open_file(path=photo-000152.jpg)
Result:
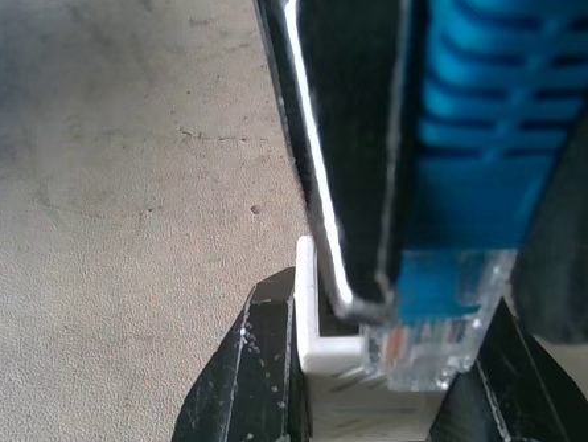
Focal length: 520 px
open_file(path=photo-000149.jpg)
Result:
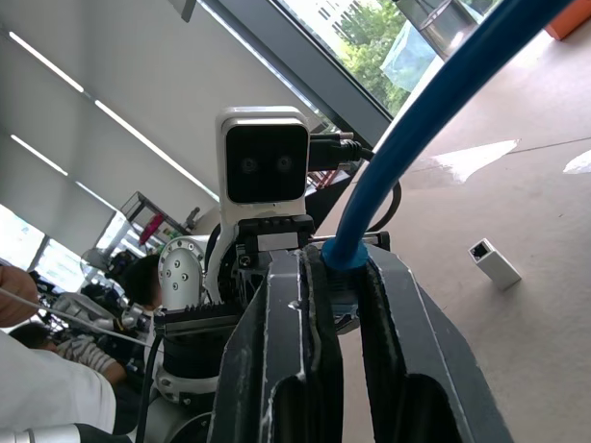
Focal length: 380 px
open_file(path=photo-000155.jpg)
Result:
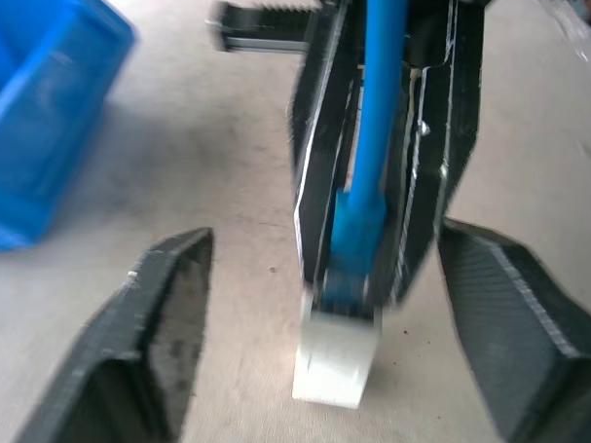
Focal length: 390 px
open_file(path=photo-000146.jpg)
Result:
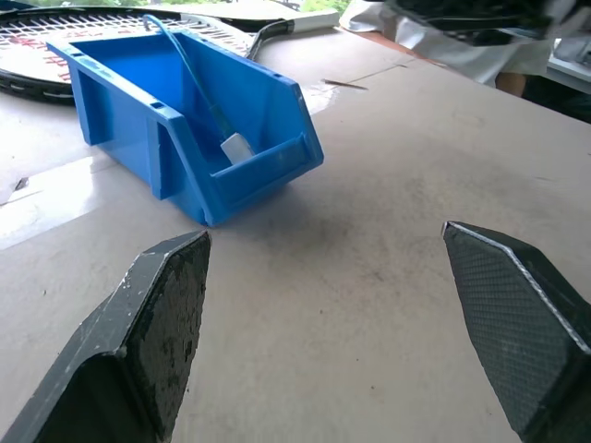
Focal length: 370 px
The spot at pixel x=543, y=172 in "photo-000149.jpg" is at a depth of 31.4 centimetres.
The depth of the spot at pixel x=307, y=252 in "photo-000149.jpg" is 8.8 centimetres.
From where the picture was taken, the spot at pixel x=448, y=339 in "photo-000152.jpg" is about 5.8 centimetres away.
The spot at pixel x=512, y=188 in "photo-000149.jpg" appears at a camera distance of 33.3 centimetres.
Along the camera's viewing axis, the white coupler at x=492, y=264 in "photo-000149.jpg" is 26.8 centimetres out.
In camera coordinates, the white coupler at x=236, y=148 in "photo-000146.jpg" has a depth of 26.7 centimetres.
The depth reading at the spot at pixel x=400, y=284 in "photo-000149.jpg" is 7.3 centimetres.
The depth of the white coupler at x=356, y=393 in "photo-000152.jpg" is 7.3 centimetres.
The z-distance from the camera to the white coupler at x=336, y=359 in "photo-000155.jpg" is 9.4 centimetres.
